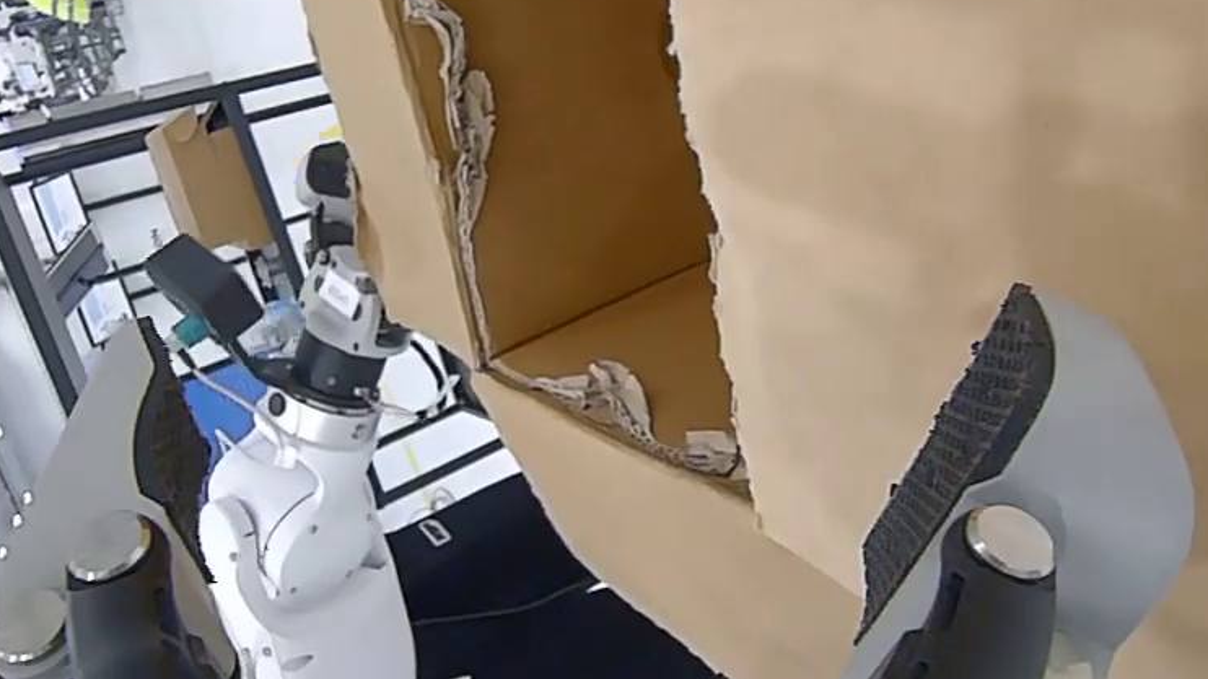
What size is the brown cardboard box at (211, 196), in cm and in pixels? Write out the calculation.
Actual size ≈ 21.8 cm
Opposite edges: (181, 115), (230, 246)
Size in the image = √((230 − 181)² + (246 − 115)²) = 140 px
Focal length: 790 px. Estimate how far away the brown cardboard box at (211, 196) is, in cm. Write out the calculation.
Distance = focal length × actual size ÷ size in the image = 790 × 21.8 ÷ 140 = 123.0 cm
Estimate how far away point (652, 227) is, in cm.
37.1
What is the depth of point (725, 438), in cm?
25.0
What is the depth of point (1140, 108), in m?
0.108
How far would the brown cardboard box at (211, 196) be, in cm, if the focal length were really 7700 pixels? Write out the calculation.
Distance = focal length × actual size ÷ size in the image = 7700 × 21.8 ÷ 140 = 1199.0 cm
